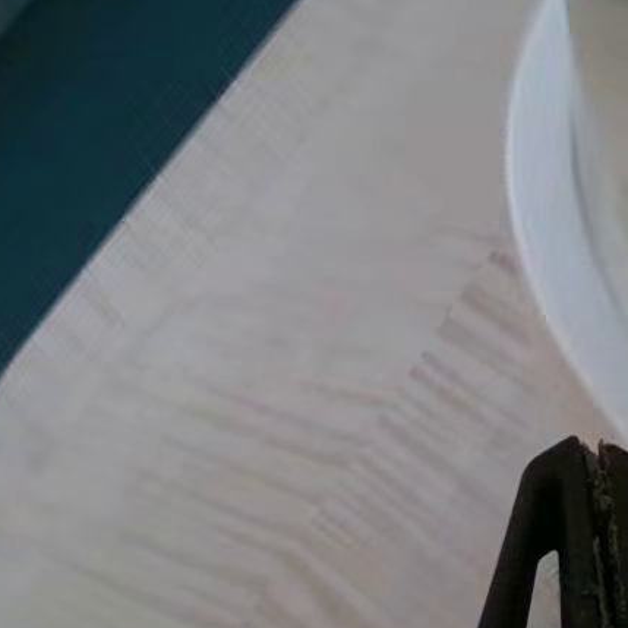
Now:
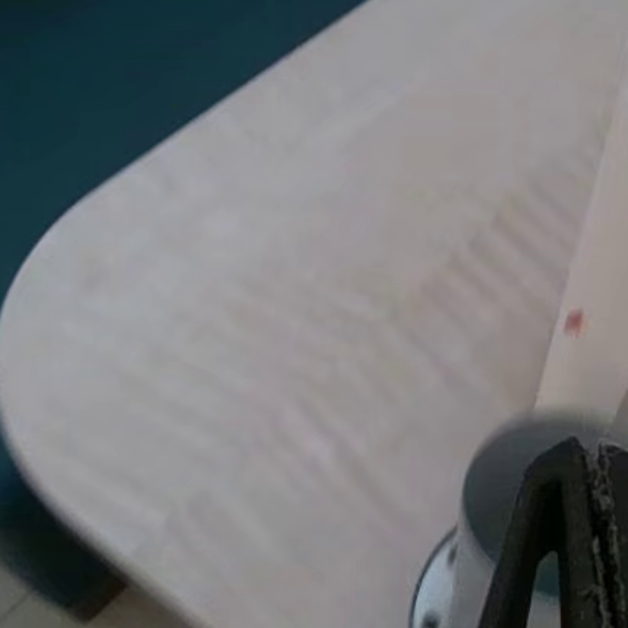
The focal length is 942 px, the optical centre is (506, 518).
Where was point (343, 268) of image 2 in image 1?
[315, 370]
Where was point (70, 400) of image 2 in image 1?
[38, 613]
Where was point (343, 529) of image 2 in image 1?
out of view
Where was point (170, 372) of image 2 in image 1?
[139, 554]
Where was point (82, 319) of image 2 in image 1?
[37, 508]
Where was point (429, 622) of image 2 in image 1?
out of view
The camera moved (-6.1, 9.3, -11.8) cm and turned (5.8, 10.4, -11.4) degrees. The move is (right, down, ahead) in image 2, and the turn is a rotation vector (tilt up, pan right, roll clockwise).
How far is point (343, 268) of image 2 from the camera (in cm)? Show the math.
In image 1: (315, 370)
Lens distortion: small
Without the rotation = (315, 370) rotated by (-5.8, -10.4, 11.4) degrees = (159, 407)
Shift in x = 159 - 343 = -184 px
Pixels from centre = 159 - 506 = -347 px
Depth = (focal length * move right - pixels from centre * move ahead) / shift = (942 * (-6.1) - (-347) * (-11.8)) / (-184) = (-5746.2 - 4094.6) / (-184) = -9840.8 / (-184) = 53.5 cm
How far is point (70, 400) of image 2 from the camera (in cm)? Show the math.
In image 1: (38, 613)
Lens distortion: small
Without the rotation = (38, 613) rotated by (-5.8, -10.4, 11.4) degrees = (-227, 601)
Shift in x = -227 - 70 = -297 px
Pixels from centre = -227 - 506 = -733 px
Depth = (focal length * move right - pixels from centre * move ahead) / shift = (942 * (-6.1) - (-733) * (-11.8)) / (-297) = (-5746.2 - 8649.4) / (-297) = -14395.6 / (-297) = 48.5 cm
